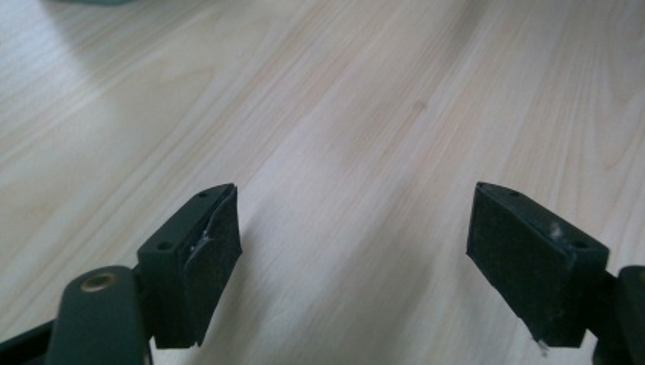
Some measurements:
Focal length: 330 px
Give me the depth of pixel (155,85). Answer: The range from the camera to pixel (155,85) is 14.1 centimetres.
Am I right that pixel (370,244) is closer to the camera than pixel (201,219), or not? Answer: Nope.
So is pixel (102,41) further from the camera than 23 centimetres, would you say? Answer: Nope.
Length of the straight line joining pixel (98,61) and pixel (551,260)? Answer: Pixel (98,61) and pixel (551,260) are 17.9 centimetres apart.
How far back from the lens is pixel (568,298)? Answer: The range from the camera to pixel (568,298) is 6.4 centimetres.
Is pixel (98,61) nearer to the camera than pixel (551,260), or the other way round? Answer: In the comparison between pixel (551,260) and pixel (98,61), the closer to the camera is pixel (551,260).
